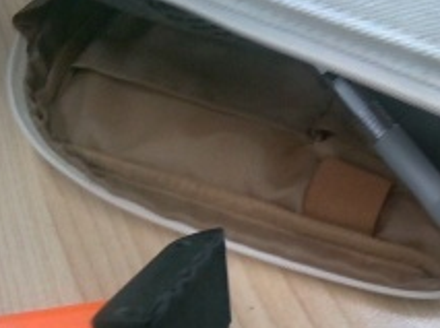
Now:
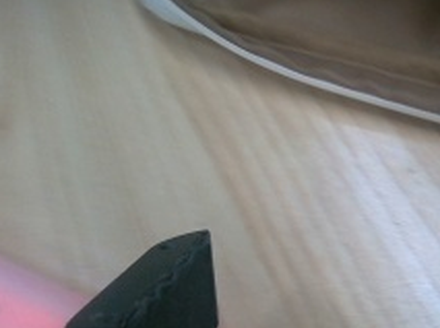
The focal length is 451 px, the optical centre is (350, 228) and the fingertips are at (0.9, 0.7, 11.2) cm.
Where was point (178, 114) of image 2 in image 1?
[56, 251]
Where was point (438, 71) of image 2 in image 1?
[276, 217]
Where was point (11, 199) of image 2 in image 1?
out of view
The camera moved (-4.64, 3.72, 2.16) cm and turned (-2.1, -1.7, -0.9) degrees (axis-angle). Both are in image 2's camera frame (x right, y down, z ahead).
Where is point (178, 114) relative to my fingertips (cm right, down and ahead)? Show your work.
In image 1: (56, 251)
Lens distortion: small
Corrected for the turn = (56, 251) rotated by (2.1, 1.7, 0.9) degrees = (75, 230)
Shift in y = 230 - 114 = 116 px
Pixels from centre = 230 - 228 = 2 px
Depth = (focal length · move down - pixels from centre · move ahead) / shift = (451 · 3.72 - 2 · 2.16) / 116 = (1677.72 - 4.32) / 116 = 1673.4 / 116 = 14.4 cm
Right of the camera = (x - centre x) · depth / focal length = (178 - 350) · 14.4 / 451 = -5.5 cm
Down from the camera = (y - centre y) · depth / focal length = (114 - 228) · 14.4 / 451 = -3.6 cm
Offset = (right, down, depth) - fingertips = (-5.5, -3.6, 14.4) - (0.9, 0.7, 11.2) = (-6.4, -4.3, 3.2) cm
If I closed now, would that point be between the fingertips? no
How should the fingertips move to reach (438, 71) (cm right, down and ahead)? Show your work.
In image 1: (276, 217)
Lens distortion: small
Corrected for the turn = (276, 217) rotated by (2.1, 1.7, 0.9) degrees = (290, 199)
Shift in x = 290 - 438 = -148 px
Pixels from centre = 290 - 350 = -60 px
Depth = (focal length · move right - pixels from centre · move ahead) / shift = (451 · (-4.64) - (-60) · 2.16) / (-148) = (-2092.64 - (-129.6)) / (-148) = -1963.04 / (-148) = 13.3 cm
Right of the camera = (x - centre x) · depth / focal length = (438 - 350) · 13.3 / 451 = 2.6 cm
Down from the camera = (y - centre y) · depth / focal length = (71 - 228) · 13.3 / 451 = -4.6 cm
Offset = (right, down, depth) - fingertips = (2.6, -4.6, 13.3) - (0.9, 0.7, 11.2) = (1.7, -5.3, 2.1) cm
If I closed now, would that point be between the fingertips? no
